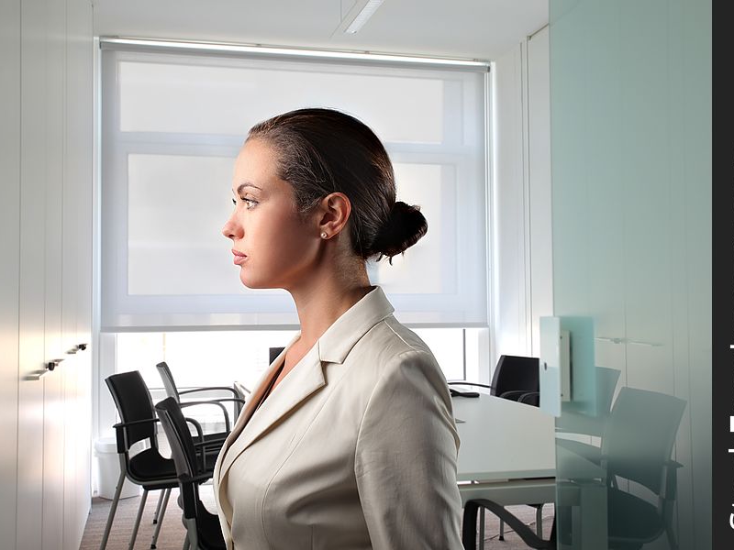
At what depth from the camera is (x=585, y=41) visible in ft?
5.26

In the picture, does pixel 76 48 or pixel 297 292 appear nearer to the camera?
pixel 297 292

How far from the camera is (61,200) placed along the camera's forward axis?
3.60 meters

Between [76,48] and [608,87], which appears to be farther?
[76,48]

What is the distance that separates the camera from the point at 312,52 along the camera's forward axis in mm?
6333

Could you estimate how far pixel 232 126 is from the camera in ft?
20.5

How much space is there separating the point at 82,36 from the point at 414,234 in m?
4.08

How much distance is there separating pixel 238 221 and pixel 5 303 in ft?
5.02

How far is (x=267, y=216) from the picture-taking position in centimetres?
113

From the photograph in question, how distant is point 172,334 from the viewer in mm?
6198

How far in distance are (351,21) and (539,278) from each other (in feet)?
8.09

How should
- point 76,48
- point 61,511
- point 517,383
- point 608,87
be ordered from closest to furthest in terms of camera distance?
1. point 608,87
2. point 61,511
3. point 76,48
4. point 517,383

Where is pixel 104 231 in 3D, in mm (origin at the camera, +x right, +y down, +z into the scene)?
(-2083, -345, 5949)

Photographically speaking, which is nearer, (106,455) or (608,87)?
(608,87)

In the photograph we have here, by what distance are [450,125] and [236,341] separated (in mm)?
2661

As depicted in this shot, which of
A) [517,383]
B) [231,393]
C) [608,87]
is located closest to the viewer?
[608,87]

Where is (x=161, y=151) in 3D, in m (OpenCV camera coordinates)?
(-1.66, -1.00, 6.09)

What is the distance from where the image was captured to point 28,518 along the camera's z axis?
275 centimetres

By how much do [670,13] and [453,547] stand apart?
103cm

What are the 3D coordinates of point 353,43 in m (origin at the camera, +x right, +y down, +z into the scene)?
(-0.11, -1.91, 6.18)

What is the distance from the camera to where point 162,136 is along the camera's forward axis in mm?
6093

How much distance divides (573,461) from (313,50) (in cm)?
528

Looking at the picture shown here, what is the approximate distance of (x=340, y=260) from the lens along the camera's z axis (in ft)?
3.89
